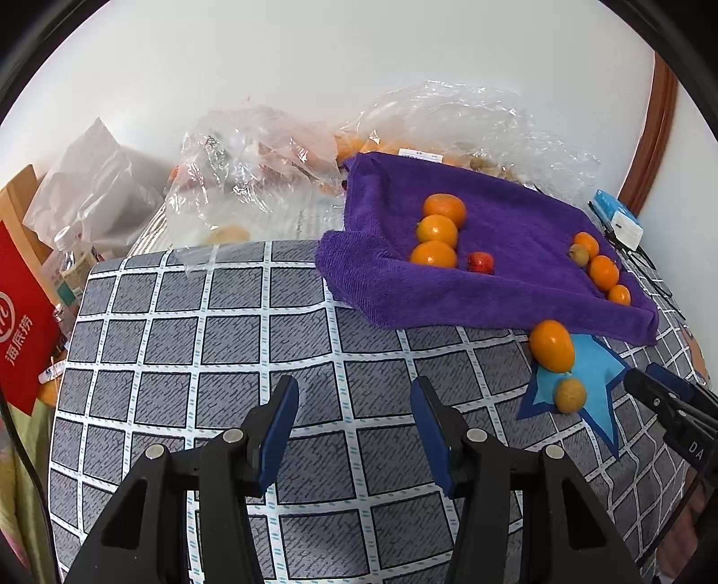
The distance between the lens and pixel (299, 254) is 200 mm.
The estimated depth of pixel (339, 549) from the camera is 89 mm.
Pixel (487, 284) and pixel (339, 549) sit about 164 mm from each other.
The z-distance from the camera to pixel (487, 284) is 156 mm.
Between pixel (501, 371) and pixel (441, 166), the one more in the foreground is pixel (501, 371).
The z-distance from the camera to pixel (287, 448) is 121 mm.
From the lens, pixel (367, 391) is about 142 mm away.
